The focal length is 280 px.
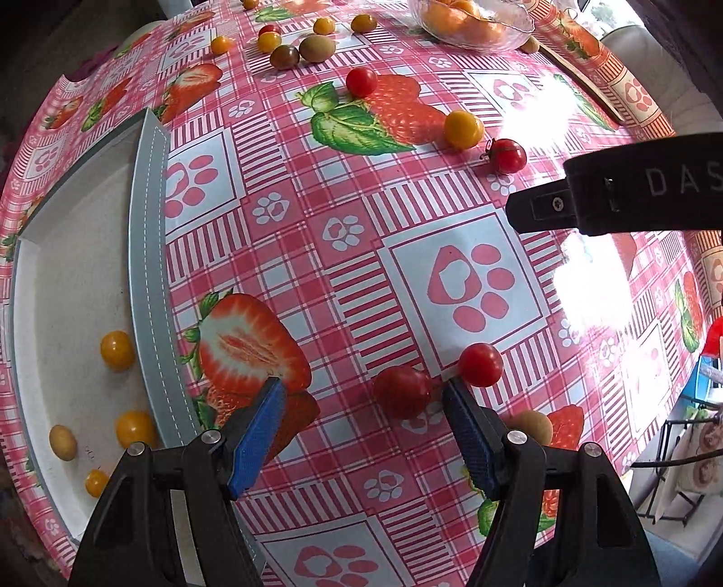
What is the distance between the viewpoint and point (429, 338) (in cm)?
12.6

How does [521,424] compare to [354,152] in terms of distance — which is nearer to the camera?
[521,424]

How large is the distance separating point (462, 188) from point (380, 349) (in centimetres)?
9.8

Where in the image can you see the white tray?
(68, 270)

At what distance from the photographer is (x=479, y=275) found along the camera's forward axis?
131 mm

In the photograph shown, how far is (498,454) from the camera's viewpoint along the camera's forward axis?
66mm

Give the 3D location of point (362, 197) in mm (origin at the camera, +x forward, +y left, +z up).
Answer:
(135, 1, 56)

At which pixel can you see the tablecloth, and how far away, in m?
[452, 225], 0.134 m

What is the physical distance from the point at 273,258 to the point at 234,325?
38 mm

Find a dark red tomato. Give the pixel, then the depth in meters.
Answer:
(401, 390), 0.107 meters

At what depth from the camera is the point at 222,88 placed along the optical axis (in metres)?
0.148

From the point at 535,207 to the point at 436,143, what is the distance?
79 millimetres

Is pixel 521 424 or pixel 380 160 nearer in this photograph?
pixel 521 424

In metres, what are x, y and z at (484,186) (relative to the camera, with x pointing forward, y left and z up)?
(0.138, -0.069, 0.070)

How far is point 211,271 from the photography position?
5.05 inches

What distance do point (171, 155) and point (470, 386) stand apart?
23.3 cm

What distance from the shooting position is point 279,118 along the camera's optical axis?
142 millimetres

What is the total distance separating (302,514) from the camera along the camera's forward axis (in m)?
0.113

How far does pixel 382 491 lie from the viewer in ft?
0.381
